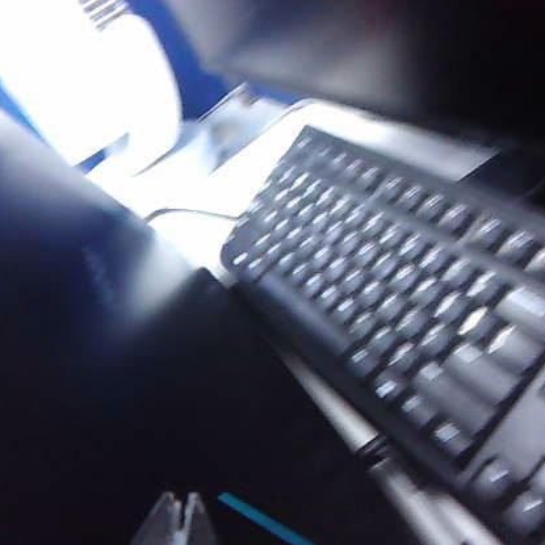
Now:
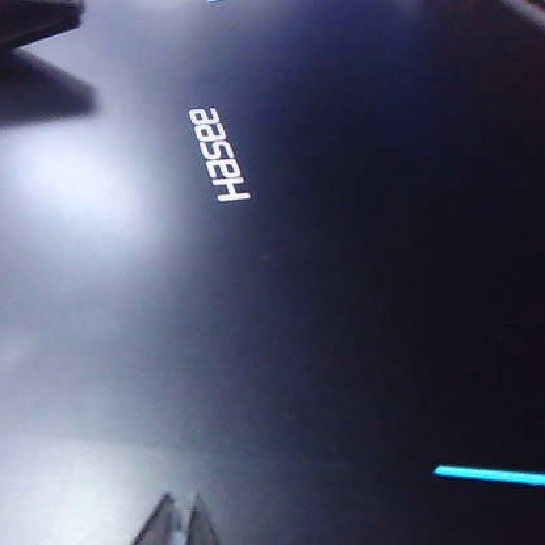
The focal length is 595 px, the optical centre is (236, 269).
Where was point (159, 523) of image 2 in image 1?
on the gripper
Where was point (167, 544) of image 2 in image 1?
on the gripper
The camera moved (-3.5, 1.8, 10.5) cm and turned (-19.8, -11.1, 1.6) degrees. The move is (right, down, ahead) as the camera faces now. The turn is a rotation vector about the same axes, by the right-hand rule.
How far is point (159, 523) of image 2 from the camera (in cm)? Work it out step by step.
Same point in image 1: it moves with the camera, so can't triangulate
Estimated depth ≈ 8.8 cm
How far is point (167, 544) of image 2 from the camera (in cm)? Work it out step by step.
Same point in image 1: it moves with the camera, so can't triangulate
Estimated depth ≈ 8.4 cm
